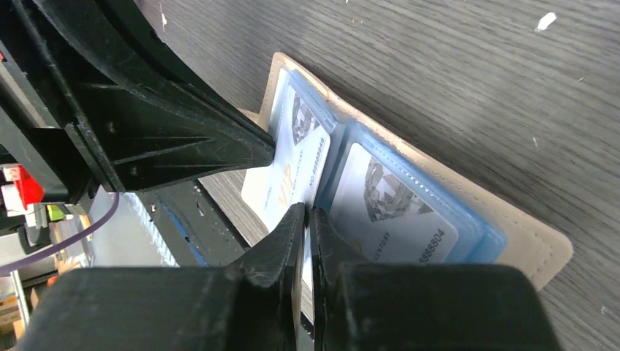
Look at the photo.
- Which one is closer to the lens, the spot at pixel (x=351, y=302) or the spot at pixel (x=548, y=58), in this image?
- The spot at pixel (x=351, y=302).
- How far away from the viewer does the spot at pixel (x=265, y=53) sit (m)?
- 0.188 m.
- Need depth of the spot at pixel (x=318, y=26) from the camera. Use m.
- 0.158 m.
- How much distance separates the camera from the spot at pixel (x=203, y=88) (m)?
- 0.154 m.
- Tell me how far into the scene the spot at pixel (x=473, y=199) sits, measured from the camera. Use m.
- 0.113 m.
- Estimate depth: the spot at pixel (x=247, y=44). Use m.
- 0.198 m.
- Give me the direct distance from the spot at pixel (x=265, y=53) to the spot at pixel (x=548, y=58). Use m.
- 0.141 m.
